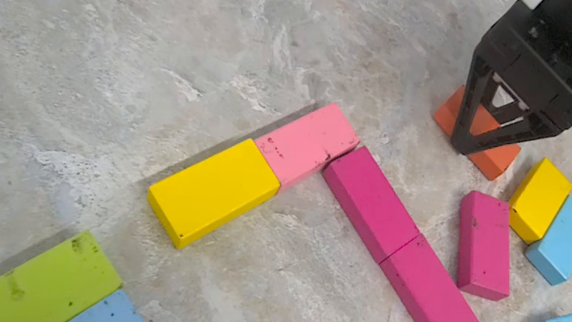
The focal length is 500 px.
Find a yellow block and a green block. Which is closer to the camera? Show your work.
Yellow block: at (225, 184), depth: about 25.0 cm
Green block: at (10, 315), depth: about 19.7 cm
Compare the depths: 19.7 < 25.0
Closer: green block
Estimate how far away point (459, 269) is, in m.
0.300
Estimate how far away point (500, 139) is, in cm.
30.9
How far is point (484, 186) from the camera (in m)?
0.333
